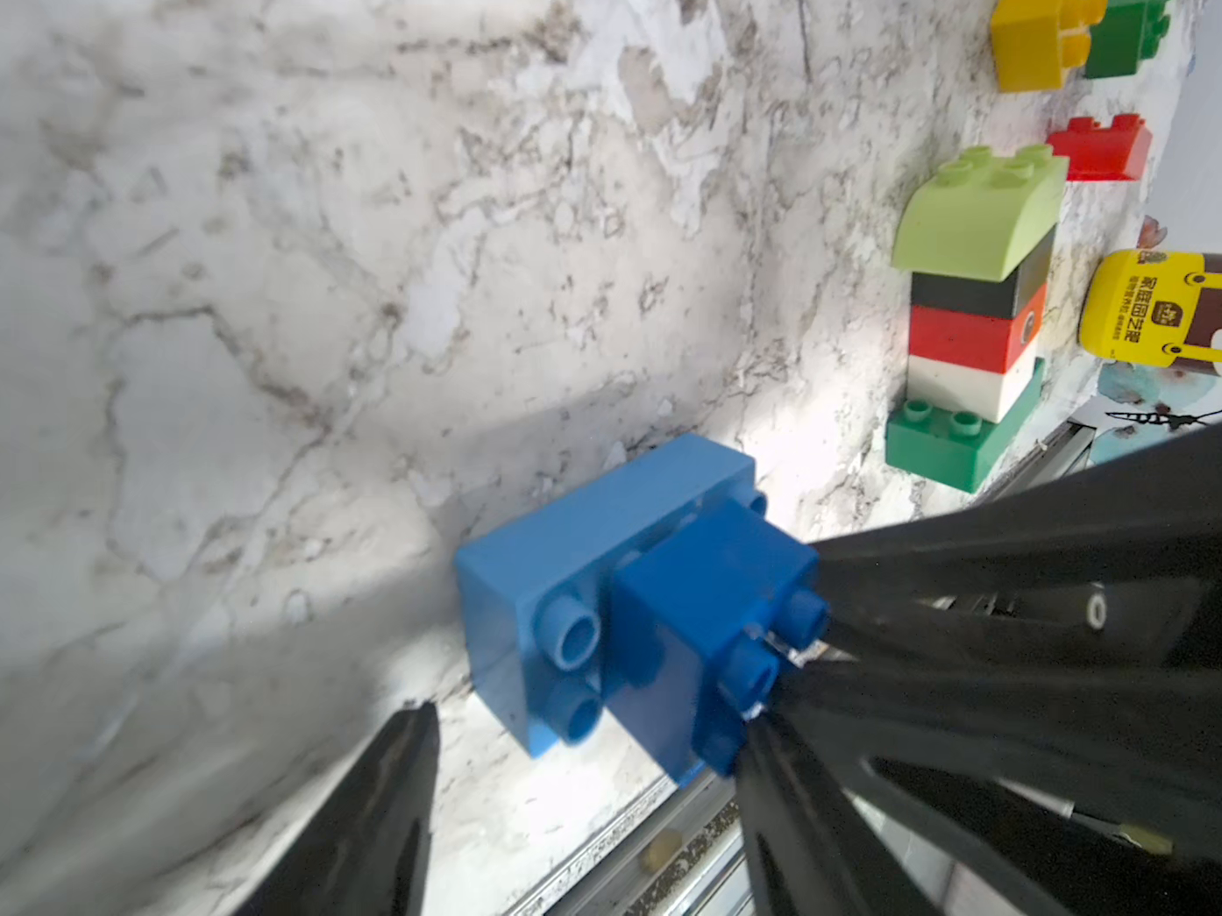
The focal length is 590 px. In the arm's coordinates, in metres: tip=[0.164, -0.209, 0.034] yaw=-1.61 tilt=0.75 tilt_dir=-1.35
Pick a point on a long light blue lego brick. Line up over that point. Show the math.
Long light blue lego brick: pixel (550, 583)
Going straight down, the gripper lands at: (567, 723)
Offset right in the image ≈ -0.001 m
Offset up in the image ≈ 0.024 m
Image right, in the arm's axes = (cos(yaw), sin(yaw)) = (cos(-1.61), sin(-1.61)) = (-0.039, -0.999)
Image up, in the arm's axes = (-sin(yaw), cos(yaw)) = (0.999, -0.039)
Move = offset right × image right + offset up × image up = -0.001 × (-0.039, -0.999) + 0.024 × (0.999, -0.039) = (0.024, 0.000) m
New position = tip + move = (0.164, -0.209) + (0.024, 0.000) = (0.188, -0.209) m
Distance to move = √(0.024² + 0.000²) = 0.024 m
Already lined up (within 0.02 m)? 0.024 ≥ 0.02, so no
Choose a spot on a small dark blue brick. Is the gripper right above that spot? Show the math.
Small dark blue brick: pixel (705, 629)
Going straight down, the gripper lands at: (567, 723)
Offset right in the image ≈ 0.012 m
Offset up in the image ≈ 0.020 m
Image right, in the arm's axes = (cos(yaw), sin(yaw)) = (cos(-1.61), sin(-1.61)) = (-0.039, -0.999)
Image up, in the arm's axes = (-sin(yaw), cos(yaw)) = (0.999, -0.039)
Move = offset right × image right + offset up × image up = 0.012 × (-0.039, -0.999) + 0.020 × (0.999, -0.039) = (0.020, -0.013) m
New position = tip + move = (0.164, -0.209) + (0.020, -0.013) = (0.184, -0.222) m
Distance to move = √(0.020² + (-0.013)²) = 0.024 m
Lined up (within 0.02 m)? 0.024 ≥ 0.02, so no
